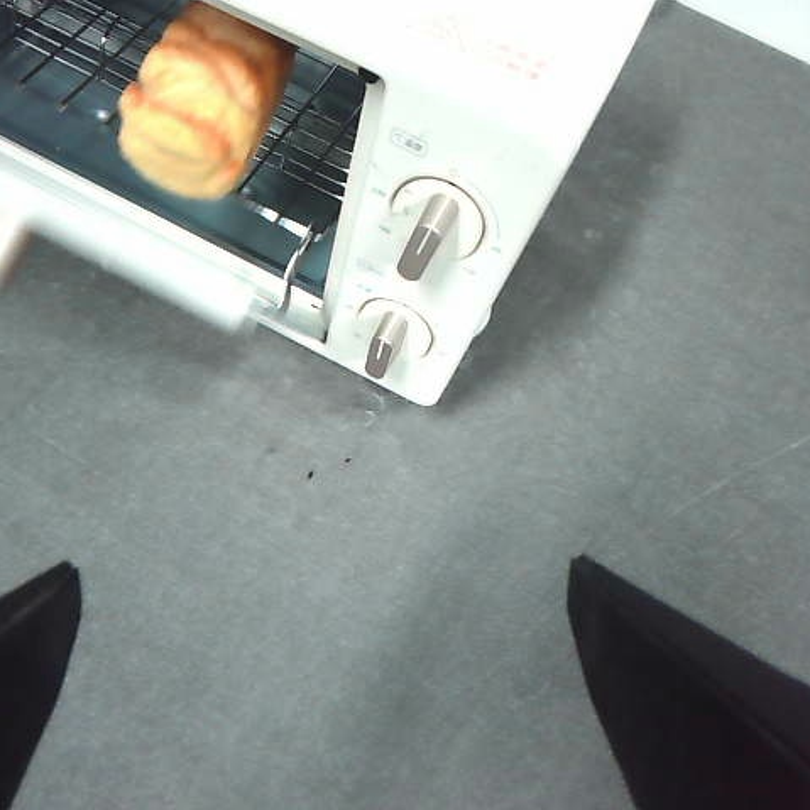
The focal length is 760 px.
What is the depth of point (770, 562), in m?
0.409
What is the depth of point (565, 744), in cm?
35.2
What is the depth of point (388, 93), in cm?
25.3
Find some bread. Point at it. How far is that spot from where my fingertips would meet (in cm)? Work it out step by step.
Where the fingertips would meet: pixel (330, 584), depth ≈ 12.3 cm
Bread: pixel (197, 112), depth ≈ 30.7 cm
Forward = object depth - fingertip depth = 30.7 - 12.3 = 18.4 cm
Right of the fingertips ≈ -5.2 cm
Down from the fingertips ≈ -14.6 cm
Straight-line distance = √(forward² + right² + down²) = √(18.4² + (-5.2)² + (-14.6)²) = 24.1 cm
